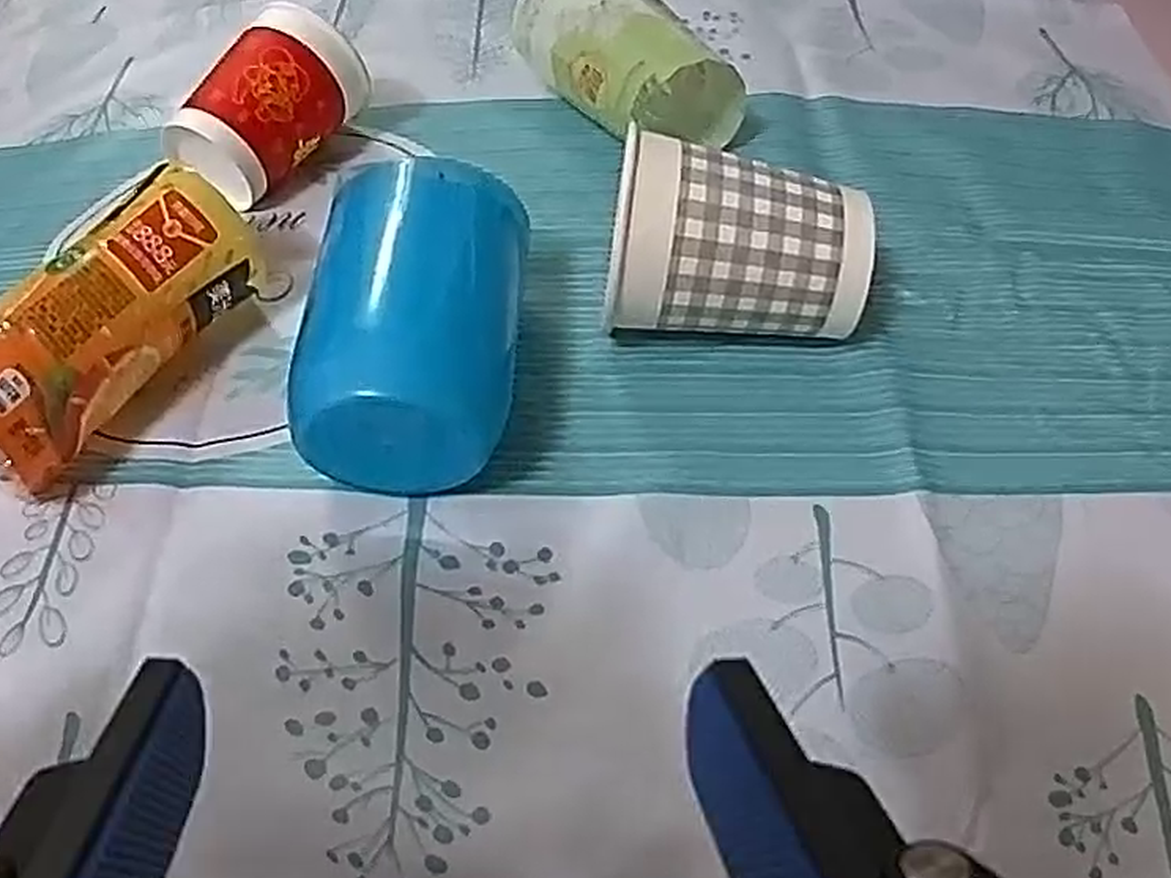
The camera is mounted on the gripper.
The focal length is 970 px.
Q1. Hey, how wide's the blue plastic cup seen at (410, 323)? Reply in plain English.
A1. To grasp the blue plastic cup seen at (410, 323), the gripper must open about 2.6 in.

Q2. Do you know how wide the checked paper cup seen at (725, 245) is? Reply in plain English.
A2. To fit around the checked paper cup seen at (725, 245), the fingers should spread 2.3 in.

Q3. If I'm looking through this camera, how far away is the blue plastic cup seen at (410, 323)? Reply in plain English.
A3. The estimated depth of the blue plastic cup seen at (410, 323) from the camera is 11.1 in.

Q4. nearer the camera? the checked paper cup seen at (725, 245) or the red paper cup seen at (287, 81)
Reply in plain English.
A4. The nearer to the camera, of the checked paper cup seen at (725, 245) and the red paper cup seen at (287, 81), is the checked paper cup.

